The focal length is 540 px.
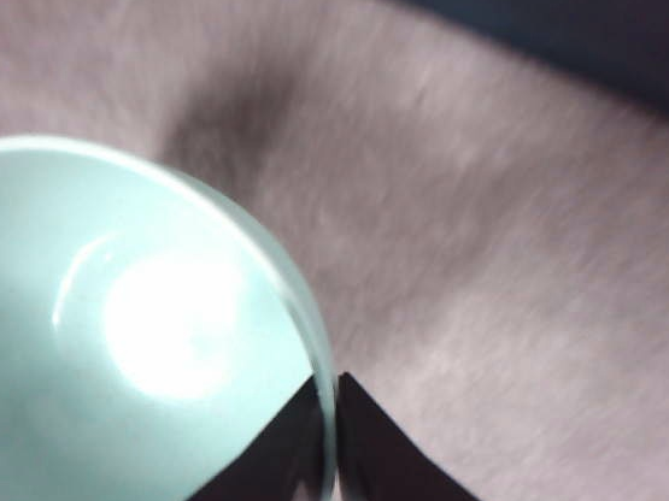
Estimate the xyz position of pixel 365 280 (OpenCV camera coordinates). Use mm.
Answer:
(11, 11, 198)

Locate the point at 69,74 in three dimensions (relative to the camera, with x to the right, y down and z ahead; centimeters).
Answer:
(-9.7, -6.5, 20.0)

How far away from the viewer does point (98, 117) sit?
0.201 meters

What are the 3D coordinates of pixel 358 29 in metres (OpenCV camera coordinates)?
(0.008, -0.075, 0.188)

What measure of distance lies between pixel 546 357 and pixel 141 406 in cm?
13.8

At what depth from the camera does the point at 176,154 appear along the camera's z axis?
199 millimetres

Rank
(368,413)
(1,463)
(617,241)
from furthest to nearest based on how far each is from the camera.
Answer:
(617,241), (1,463), (368,413)

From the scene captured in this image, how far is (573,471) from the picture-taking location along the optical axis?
0.651 ft

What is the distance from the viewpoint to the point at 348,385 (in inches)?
4.44

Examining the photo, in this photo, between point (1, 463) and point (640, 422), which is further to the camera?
point (640, 422)

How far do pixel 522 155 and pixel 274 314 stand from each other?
10.1cm

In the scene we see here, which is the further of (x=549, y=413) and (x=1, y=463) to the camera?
(x=549, y=413)

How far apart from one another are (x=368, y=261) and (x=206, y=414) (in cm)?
7.6

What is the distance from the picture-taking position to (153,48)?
19.6cm

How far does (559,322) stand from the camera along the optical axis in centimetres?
19.2

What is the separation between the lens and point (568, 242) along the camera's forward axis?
0.618ft

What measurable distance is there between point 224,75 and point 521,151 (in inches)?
4.19

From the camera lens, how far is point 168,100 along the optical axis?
0.197m

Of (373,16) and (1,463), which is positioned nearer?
(1,463)

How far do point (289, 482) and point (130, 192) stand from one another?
0.089 m

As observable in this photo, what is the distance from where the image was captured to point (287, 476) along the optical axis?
0.080 metres

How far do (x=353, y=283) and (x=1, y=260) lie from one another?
110 mm

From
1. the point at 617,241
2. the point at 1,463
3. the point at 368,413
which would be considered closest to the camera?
the point at 368,413
